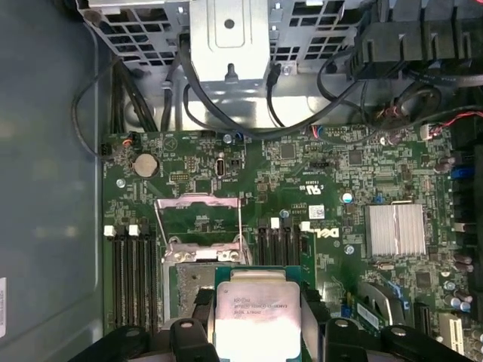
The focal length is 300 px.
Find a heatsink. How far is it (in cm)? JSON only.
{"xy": [395, 226], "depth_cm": 24.3}
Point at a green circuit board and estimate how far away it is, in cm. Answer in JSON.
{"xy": [296, 176], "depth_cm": 25.8}
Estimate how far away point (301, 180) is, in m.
0.258
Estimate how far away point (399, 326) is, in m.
0.109
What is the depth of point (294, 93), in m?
0.277
